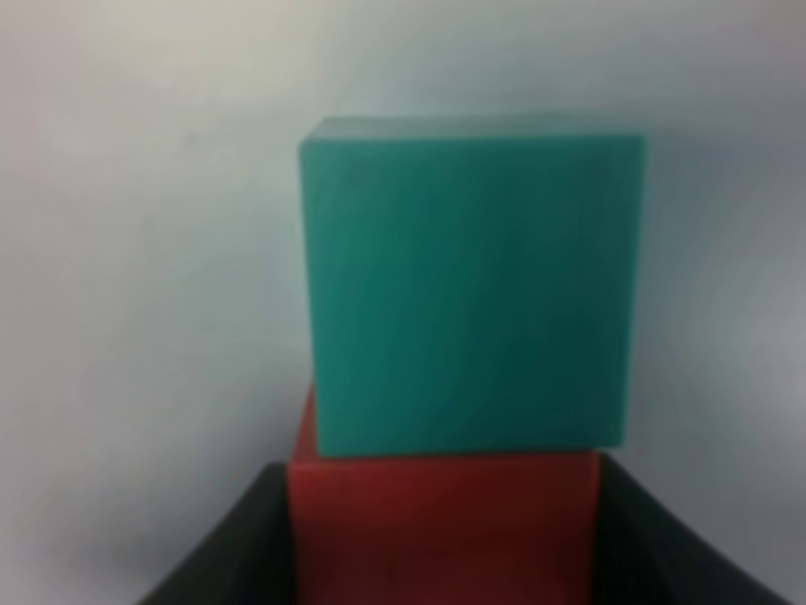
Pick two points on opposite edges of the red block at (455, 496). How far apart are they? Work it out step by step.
Real size ≈ 4.2 cm
Opposite edges: (289, 496), (597, 496)
Size in pixels = 597 - 289 = 308 px
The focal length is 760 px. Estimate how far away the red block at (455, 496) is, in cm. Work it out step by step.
Depth = focal length * real size / size in pixels = 760 * 4.2 / 308 = 10.4 cm
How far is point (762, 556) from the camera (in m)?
0.150
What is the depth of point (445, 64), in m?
0.119
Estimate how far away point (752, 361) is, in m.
0.138
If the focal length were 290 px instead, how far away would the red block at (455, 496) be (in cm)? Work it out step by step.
Depth = focal length * real size / size in pixels = 290 * 4.2 / 308 = 4.0 cm
